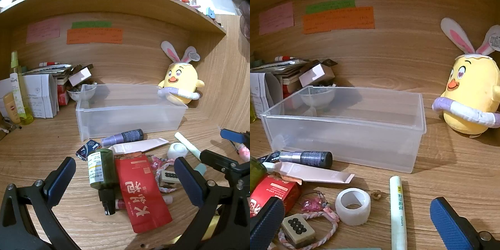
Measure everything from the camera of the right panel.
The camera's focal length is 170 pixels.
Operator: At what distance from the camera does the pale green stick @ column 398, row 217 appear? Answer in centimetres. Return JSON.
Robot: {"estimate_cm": 17.1}
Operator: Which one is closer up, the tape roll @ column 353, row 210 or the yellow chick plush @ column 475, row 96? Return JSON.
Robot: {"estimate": "tape roll"}
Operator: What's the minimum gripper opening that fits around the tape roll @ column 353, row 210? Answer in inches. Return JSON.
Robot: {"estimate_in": 1.5}
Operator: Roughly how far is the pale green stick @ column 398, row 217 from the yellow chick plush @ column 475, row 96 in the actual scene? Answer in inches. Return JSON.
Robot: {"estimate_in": 9.9}
